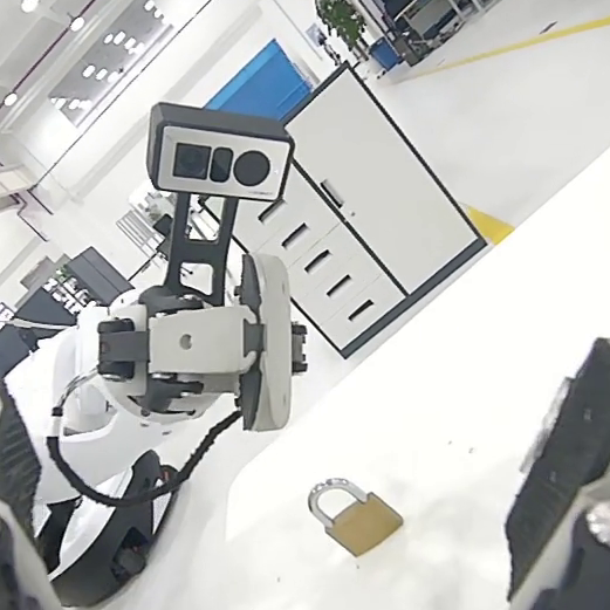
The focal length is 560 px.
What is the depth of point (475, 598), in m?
0.29
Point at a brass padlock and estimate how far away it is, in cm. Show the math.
Pixel: (370, 521)
Edge pixels: (331, 535), (368, 493)
Size in the image = √((368 − 331)² + (535 − 493)²) = 56 px
Real size ≈ 3.9 cm
Distance = focal length × real size / size in the image = 560 × 3.9 / 56 = 39.0 cm
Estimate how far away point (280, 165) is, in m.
0.27
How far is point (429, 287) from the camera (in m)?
2.18
